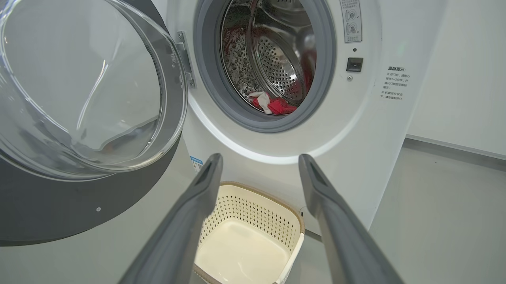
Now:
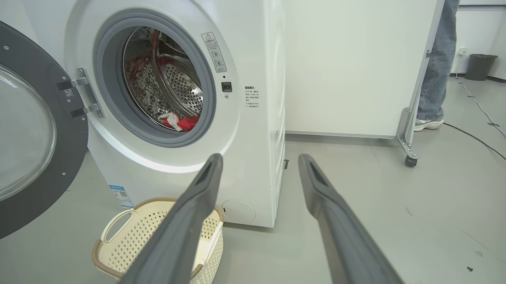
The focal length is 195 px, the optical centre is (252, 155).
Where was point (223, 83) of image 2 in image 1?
[350, 59]
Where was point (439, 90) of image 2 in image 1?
out of view
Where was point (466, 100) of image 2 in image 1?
out of view
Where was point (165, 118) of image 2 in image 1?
[255, 97]
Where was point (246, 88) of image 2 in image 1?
[389, 69]
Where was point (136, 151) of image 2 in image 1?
[220, 129]
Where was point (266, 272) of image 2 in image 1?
out of view
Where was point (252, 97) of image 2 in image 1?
[395, 84]
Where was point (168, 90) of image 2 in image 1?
[256, 66]
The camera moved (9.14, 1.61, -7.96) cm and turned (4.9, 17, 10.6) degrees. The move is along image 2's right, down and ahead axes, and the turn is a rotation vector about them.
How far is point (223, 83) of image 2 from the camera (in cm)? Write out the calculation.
Same point in image 1: (350, 59)
Lens distortion: small
Without the rotation = (350, 59) rotated by (-4.9, -17, -10.6) degrees = (268, 76)
Parallax in x = 268 - 223 = 45 px
Pixels from centre = 268 - 252 = 16 px
Depth = (focal length × move right - pixels from centre × move ahead) / parallax = (195 × 9.14 - 16 × (-7.96)) / 45 = (1782.3 - (-127.36)) / 45 = 1909.66 / 45 = 42.4 cm
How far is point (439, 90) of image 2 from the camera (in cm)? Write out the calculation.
Same point in image 1: out of view, so can't triangulate
Depth ≈ 101.8 cm
